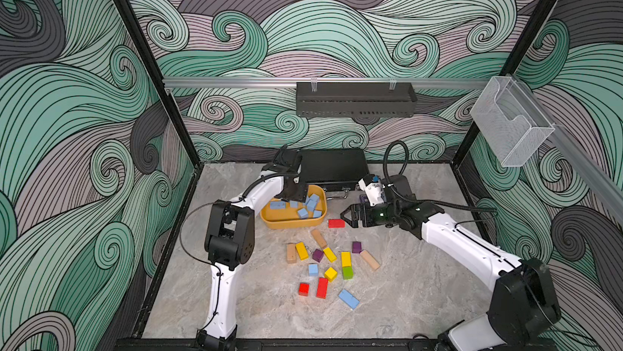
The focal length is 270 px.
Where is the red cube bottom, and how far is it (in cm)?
(303, 289), 86.7 cm
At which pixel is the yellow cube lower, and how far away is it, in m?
(331, 273), 0.884 m
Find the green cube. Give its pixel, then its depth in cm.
(348, 273), 90.8 cm
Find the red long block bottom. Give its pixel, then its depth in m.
(322, 282), 0.886 m
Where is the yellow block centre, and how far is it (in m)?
(328, 253), 0.942 m
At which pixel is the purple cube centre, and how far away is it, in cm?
(318, 255), 93.1 cm
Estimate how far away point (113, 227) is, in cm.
77.5
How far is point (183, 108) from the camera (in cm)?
107.3
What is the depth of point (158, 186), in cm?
99.2
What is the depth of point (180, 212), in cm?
112.6
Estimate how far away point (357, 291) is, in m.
0.869
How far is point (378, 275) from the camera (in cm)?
90.4
